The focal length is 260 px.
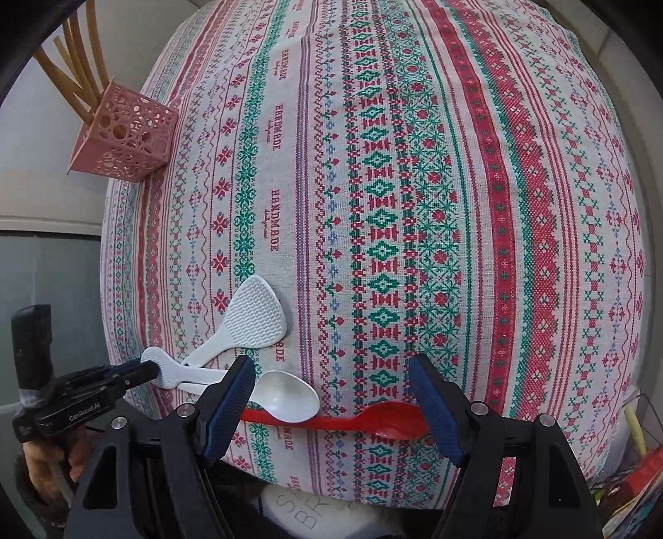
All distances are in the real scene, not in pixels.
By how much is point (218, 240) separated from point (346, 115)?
0.124m

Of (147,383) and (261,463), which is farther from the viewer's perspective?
(147,383)

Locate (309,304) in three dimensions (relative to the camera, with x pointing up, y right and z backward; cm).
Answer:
(-0.8, -1.4, -15.1)

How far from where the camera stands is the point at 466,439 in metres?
0.061

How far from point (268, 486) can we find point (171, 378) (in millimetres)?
351

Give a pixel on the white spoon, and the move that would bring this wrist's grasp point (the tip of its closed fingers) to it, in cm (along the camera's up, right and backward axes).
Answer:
[289, 400], offset (-3.3, -2.8, -2.1)

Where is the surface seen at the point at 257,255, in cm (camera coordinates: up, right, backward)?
(2.4, -5.0, -16.1)

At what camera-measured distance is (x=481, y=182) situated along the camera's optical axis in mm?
112

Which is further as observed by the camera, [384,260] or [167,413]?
[167,413]

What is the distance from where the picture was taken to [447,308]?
12.5cm

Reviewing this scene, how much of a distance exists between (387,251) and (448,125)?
0.087 m

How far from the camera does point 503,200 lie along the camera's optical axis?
11.0cm

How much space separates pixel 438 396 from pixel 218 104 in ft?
0.885

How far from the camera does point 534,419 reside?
106 millimetres

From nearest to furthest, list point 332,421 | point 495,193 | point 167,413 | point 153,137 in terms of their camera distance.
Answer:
point 495,193 < point 332,421 < point 153,137 < point 167,413

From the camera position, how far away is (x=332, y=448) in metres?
0.153

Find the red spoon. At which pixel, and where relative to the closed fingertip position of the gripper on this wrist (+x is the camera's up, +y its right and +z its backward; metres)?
[381, 419], offset (-0.038, 0.027, -0.004)

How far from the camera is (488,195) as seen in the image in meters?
0.112

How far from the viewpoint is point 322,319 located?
14.9 centimetres

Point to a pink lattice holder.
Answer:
(128, 137)
